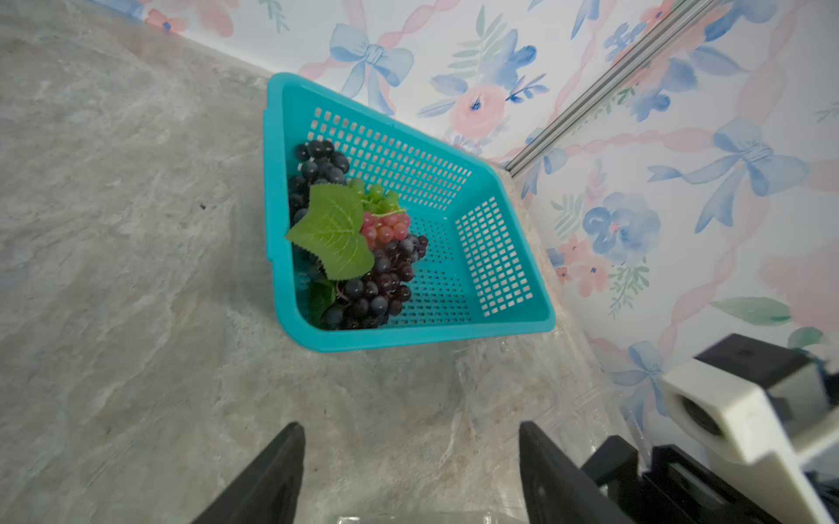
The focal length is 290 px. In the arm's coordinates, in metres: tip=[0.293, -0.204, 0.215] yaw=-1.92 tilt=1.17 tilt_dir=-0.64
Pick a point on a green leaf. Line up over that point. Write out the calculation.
Green leaf: pixel (333, 232)
Where the gripper would land: (269, 465)
Error right in the picture ~ -0.014 m, ignoring height (the point only appears right of the landing spot because of the viewpoint)
Error up in the picture ~ 0.143 m
Picture right, in the arm's axes = (cos(yaw), sin(yaw)) = (cos(-1.92), sin(-1.92)) = (-0.342, -0.940)
Picture up, in the arm's axes = (-sin(yaw), cos(yaw)) = (0.940, -0.342)
Move = error right * picture right + error up * picture up = -0.014 * (-0.342, -0.940) + 0.143 * (0.940, -0.342) = (0.139, -0.036) m
Goal = tip + move = (0.293, -0.204) + (0.139, -0.036) = (0.432, -0.240) m
Length of the move = sqrt(0.139**2 + (-0.036)**2) = 0.144 m
Lined up before the move (within 0.02 m)? 0.144 >= 0.02, so no
